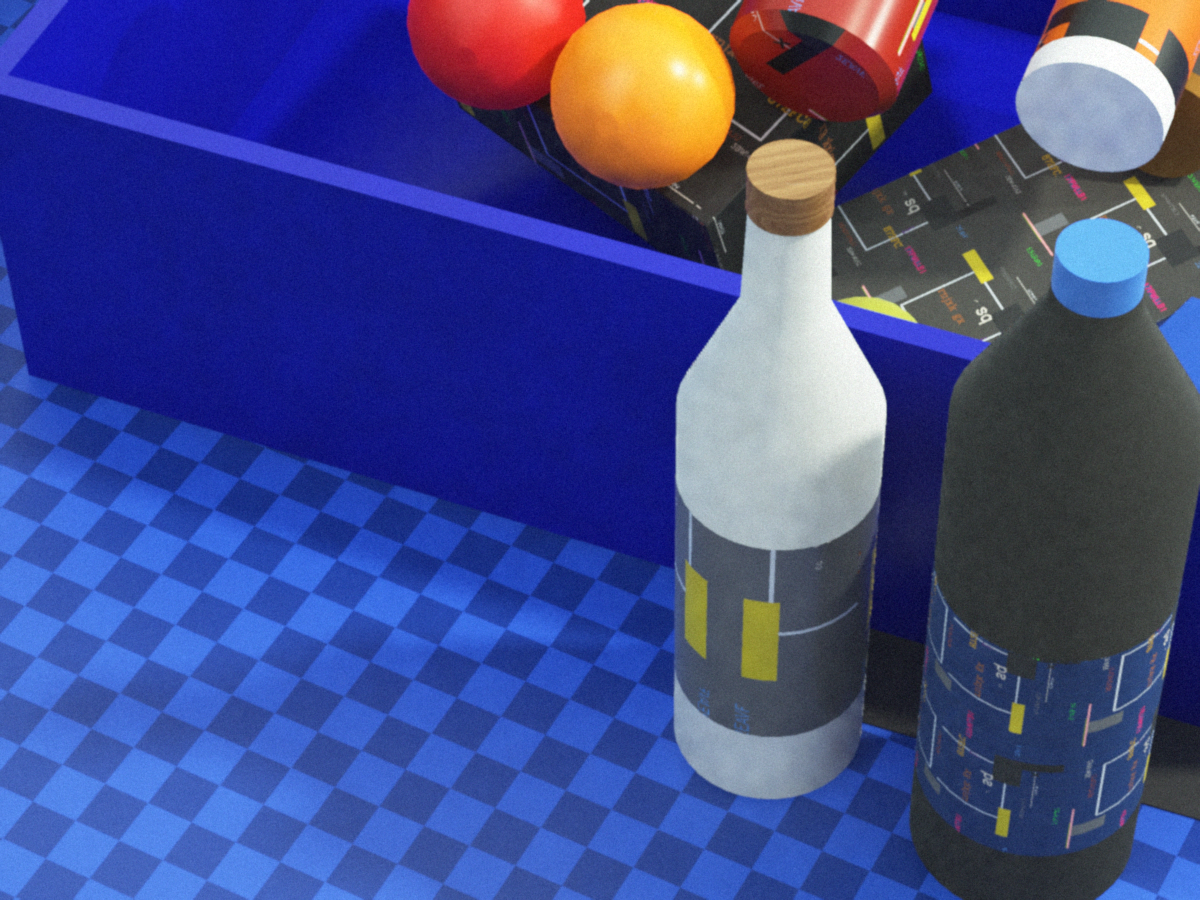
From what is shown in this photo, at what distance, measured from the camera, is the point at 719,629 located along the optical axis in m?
1.202

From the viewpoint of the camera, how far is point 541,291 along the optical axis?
126.1 centimetres

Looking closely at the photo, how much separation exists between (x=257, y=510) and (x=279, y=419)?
0.134ft

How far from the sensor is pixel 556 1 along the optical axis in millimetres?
1359

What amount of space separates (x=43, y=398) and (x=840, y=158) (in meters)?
0.371

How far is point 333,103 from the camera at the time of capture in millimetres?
1553

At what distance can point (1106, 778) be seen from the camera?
46.15 inches

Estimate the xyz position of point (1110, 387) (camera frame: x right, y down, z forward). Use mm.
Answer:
(167, -20, 1044)

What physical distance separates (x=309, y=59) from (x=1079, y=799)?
60.5cm

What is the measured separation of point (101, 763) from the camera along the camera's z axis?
1286 millimetres

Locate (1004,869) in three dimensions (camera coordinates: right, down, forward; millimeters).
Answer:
(153, 159, 1208)

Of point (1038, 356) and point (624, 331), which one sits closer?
point (1038, 356)

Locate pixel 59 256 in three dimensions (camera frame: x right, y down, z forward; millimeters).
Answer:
(-231, -83, 1365)

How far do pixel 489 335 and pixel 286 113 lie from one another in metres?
0.302

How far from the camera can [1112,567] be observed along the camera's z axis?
3.542 feet

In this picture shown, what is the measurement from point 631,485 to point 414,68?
33.6cm

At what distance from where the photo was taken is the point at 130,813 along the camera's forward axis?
126.8 cm

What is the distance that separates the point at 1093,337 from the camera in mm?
1038

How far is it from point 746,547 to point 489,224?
0.180 meters

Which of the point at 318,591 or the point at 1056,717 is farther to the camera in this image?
the point at 318,591

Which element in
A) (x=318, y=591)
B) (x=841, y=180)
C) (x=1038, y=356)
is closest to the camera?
(x=1038, y=356)

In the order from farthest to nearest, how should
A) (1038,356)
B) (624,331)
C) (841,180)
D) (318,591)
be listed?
(841,180)
(318,591)
(624,331)
(1038,356)
